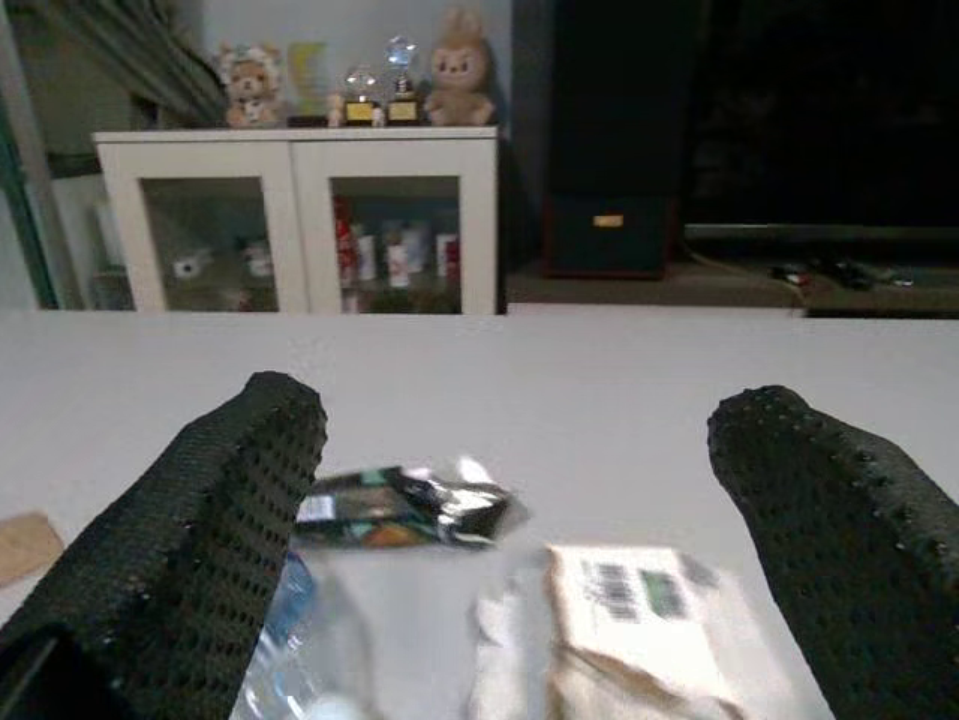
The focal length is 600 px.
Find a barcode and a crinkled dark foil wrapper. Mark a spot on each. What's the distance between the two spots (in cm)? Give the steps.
Barcode: at (613, 591), depth ~ 23.3 cm
Crinkled dark foil wrapper: at (397, 509), depth ~ 28.9 cm
Gap in the image plane ~ 9.3 cm
Depth gap = 28.9 - 23.3 = 5.6 cm
Total distance = sqrt(gap in the image plane**2 + depth gap**2) = sqrt(9.3**2 + 5.6**2) = 10.9 cm
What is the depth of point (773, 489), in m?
0.085
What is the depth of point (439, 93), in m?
1.200
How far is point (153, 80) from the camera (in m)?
1.243
